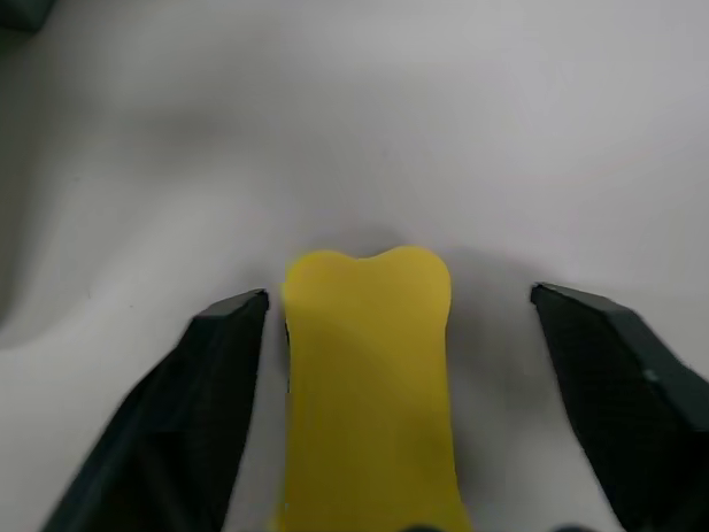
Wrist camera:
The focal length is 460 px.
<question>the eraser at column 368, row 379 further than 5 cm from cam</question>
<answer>yes</answer>
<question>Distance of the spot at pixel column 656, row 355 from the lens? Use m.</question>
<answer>Around 0.068 m.</answer>
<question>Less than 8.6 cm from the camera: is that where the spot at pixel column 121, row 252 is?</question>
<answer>no</answer>
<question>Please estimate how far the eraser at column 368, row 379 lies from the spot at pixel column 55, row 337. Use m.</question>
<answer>0.077 m or so.</answer>
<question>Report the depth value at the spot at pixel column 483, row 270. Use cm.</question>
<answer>The spot at pixel column 483, row 270 sits about 11.2 cm away.</answer>
